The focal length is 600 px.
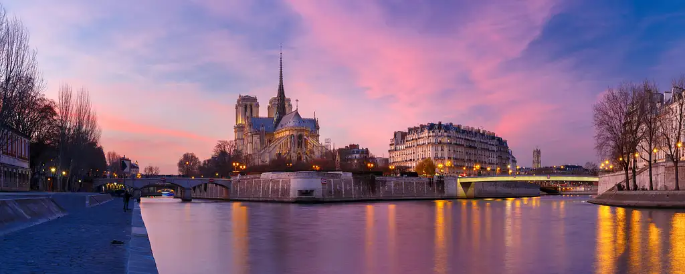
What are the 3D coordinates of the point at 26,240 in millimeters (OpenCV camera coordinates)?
(-8135, 2677, 15461)

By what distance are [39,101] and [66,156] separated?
43.8 ft

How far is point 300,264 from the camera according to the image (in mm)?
17031

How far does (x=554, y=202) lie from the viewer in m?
76.2

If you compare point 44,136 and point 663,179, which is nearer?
point 663,179

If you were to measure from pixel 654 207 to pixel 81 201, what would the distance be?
4588cm

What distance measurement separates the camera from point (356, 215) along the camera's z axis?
46.2 metres

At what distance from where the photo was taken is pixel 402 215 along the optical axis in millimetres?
45875

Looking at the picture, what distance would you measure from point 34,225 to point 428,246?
14.1 m

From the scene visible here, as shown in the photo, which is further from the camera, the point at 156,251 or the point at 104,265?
the point at 156,251

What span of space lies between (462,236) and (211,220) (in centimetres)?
1959

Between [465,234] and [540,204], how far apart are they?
48.3 metres

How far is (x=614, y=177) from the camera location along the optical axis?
75000 mm

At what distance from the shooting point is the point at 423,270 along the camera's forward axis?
15.9m

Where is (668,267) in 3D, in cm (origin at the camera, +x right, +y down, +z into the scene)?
(861, 345, 1586)

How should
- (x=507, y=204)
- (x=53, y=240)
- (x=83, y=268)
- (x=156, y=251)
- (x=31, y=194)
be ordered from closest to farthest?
(x=83, y=268) → (x=53, y=240) → (x=156, y=251) → (x=31, y=194) → (x=507, y=204)

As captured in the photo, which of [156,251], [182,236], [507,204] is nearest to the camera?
[156,251]

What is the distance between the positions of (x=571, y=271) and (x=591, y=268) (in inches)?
35.7

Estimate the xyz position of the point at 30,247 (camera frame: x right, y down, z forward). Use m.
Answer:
(-7.24, 2.57, 13.93)

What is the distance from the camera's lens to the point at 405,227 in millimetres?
32250

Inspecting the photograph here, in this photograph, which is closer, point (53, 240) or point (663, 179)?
point (53, 240)

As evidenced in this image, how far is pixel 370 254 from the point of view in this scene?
19656 mm

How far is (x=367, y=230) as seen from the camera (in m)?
30.0
